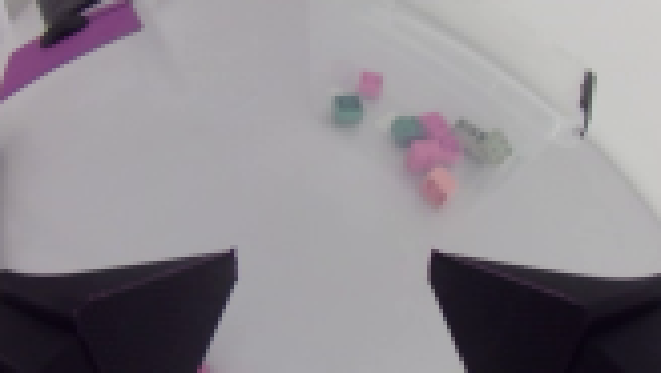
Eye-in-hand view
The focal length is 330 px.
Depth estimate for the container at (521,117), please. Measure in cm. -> 18
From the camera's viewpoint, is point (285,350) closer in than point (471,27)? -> Yes
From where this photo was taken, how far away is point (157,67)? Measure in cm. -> 43
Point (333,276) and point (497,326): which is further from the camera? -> point (333,276)
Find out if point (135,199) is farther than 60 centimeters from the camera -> No
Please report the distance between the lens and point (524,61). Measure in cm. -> 30
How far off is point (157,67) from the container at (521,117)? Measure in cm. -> 49
